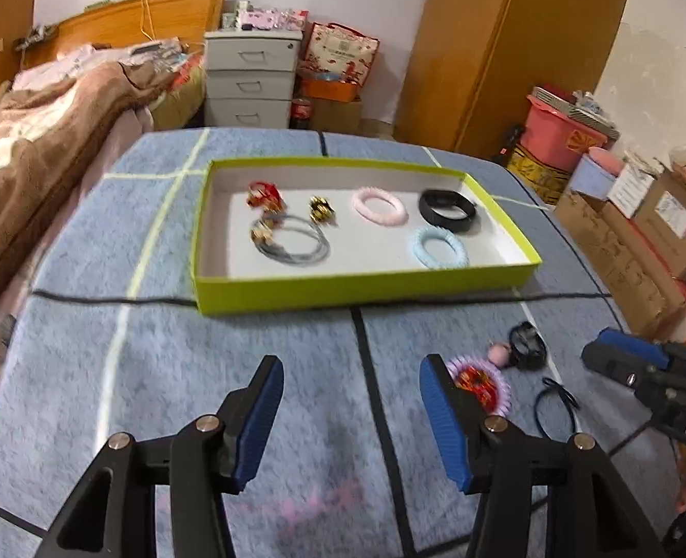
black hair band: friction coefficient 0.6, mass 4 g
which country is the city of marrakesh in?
marrakesh is in morocco.
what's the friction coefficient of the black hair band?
it's 0.6
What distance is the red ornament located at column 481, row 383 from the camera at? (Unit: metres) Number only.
0.183
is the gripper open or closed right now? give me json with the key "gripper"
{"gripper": "open"}
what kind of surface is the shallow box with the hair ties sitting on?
it's on a table covered with a blue-grey cloth that has dark and pale lines across it.
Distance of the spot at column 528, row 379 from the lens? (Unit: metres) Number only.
0.196
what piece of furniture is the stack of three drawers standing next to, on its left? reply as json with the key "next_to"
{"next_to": "bed"}
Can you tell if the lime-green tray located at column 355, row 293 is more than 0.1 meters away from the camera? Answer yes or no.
yes
